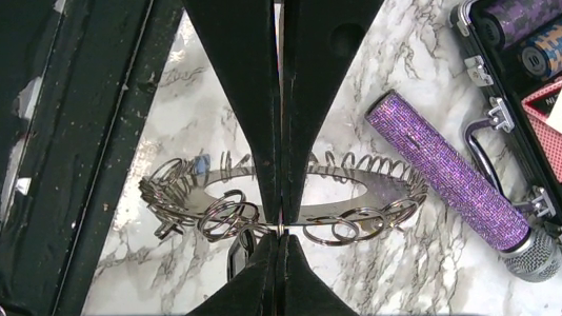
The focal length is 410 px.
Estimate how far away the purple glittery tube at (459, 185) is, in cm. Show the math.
Actual size ≈ 18.6 cm
Edge pixels: (376, 103), (519, 243)
Apparent size = √((519 - 376)² + (243 - 103)²) = 200 px
Depth = focal length · actual size / apparent size = 410 · 18.6 / 200 = 38.1 cm
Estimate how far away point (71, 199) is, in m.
0.380
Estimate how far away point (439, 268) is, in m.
0.424
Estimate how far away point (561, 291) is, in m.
0.443
